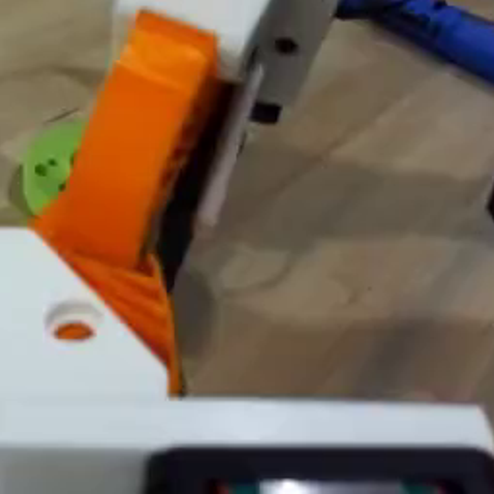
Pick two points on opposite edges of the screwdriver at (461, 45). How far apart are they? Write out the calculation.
Actual size ≈ 4.4 cm
Edge pixels: (454, 63), (475, 15)
Size in pixels = √((475 - 454)² + (63 - 15)²) = 52 px
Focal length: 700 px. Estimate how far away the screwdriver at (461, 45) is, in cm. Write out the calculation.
Distance = focal length × actual size / size in pixels = 700 × 4.4 / 52 = 59.2 cm
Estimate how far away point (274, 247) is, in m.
0.402
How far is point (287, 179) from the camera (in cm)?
45.3
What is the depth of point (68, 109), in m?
0.469
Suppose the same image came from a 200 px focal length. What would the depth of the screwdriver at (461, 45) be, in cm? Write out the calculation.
Distance = focal length × actual size / size in pixels = 200 × 4.4 / 52 = 16.9 cm
